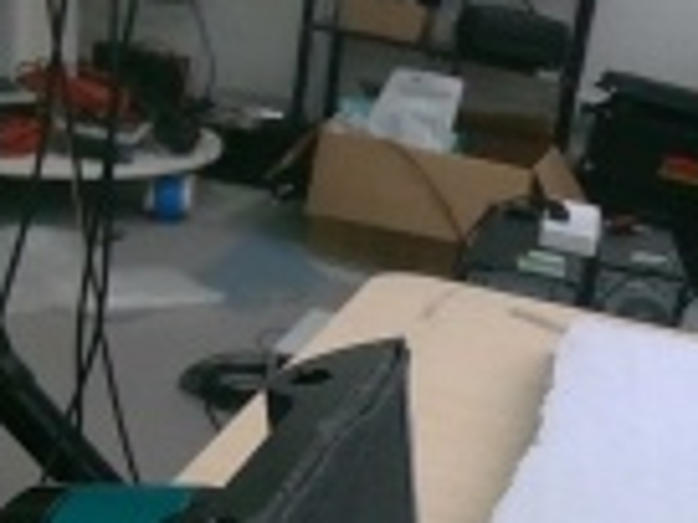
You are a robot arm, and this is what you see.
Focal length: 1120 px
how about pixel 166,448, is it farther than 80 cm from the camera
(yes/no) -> yes
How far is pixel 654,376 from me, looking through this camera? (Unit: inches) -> 16 in
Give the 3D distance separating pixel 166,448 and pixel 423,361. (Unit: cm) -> 142 cm
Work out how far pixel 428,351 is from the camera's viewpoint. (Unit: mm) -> 457 mm
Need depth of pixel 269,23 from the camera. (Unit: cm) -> 351 cm
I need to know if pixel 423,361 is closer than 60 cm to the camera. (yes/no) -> yes
